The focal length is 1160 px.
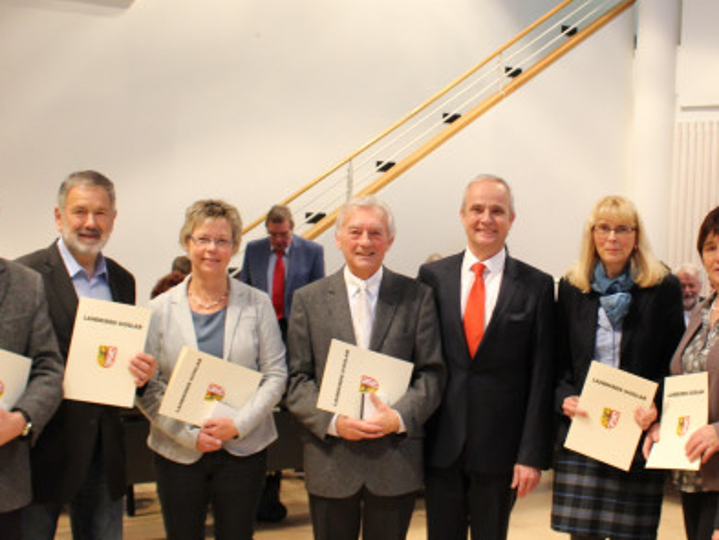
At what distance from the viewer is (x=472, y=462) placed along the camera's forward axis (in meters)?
3.83

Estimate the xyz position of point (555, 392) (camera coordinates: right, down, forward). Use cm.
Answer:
(65, 41, 386)

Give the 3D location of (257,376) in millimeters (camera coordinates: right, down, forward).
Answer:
(-313, 327, 3678)

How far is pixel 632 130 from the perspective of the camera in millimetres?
10595

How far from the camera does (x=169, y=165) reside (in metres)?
9.77

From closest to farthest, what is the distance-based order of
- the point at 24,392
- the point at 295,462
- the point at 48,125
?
the point at 24,392 → the point at 295,462 → the point at 48,125

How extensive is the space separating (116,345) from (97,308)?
120mm

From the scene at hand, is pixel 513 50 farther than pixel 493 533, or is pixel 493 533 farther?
pixel 513 50

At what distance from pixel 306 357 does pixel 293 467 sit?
255 cm

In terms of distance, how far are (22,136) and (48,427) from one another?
239 inches

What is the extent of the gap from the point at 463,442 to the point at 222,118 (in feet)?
21.8

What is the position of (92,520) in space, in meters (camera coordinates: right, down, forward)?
(-0.83, 0.78, 3.79)

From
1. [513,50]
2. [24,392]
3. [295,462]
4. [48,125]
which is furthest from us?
[513,50]

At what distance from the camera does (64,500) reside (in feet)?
11.7

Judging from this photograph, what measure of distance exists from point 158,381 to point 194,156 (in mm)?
6328

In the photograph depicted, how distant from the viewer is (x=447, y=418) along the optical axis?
3.86m

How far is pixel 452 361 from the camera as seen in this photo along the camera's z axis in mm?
3891

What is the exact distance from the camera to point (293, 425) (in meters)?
6.21

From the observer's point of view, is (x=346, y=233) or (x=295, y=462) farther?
(x=295, y=462)

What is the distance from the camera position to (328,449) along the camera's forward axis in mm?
3825

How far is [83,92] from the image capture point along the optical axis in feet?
31.0

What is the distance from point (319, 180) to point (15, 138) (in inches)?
92.1

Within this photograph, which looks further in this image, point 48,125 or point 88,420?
point 48,125
